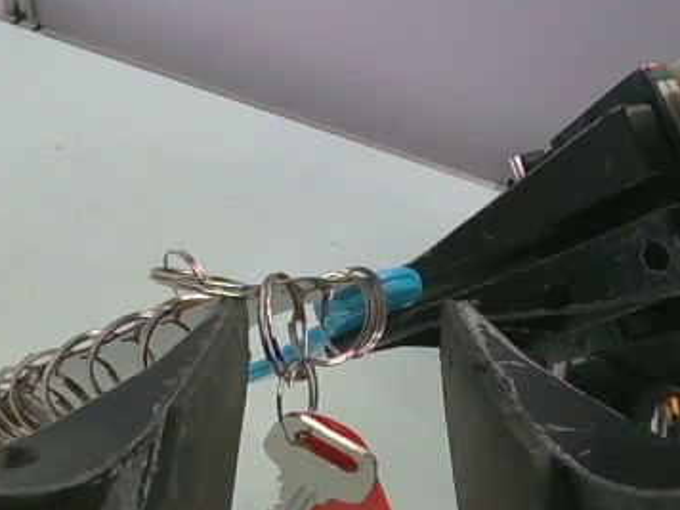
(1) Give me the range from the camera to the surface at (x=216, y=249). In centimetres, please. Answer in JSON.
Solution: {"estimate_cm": 66.2}
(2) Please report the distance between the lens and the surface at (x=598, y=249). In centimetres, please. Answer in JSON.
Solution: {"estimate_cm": 21.0}
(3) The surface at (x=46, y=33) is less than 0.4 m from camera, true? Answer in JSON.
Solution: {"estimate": false}
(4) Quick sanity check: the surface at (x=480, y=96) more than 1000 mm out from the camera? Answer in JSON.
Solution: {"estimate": false}
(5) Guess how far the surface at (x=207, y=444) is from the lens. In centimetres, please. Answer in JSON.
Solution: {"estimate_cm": 10.9}
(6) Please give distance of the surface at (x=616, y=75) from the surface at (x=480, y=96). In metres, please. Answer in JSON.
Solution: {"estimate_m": 0.143}
